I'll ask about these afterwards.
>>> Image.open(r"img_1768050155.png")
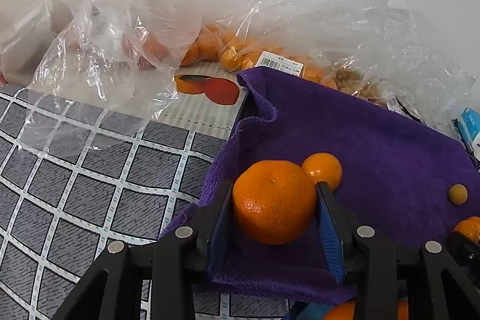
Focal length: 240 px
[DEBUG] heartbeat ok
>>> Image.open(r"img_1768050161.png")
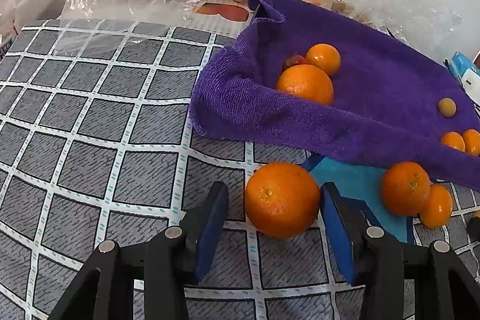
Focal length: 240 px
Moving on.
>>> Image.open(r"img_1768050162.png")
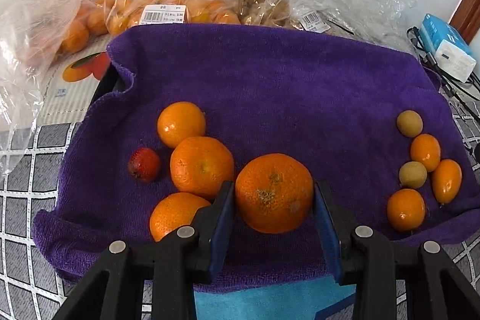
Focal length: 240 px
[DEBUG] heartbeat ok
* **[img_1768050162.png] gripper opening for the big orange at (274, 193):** 4 cm
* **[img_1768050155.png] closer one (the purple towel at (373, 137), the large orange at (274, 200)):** The large orange
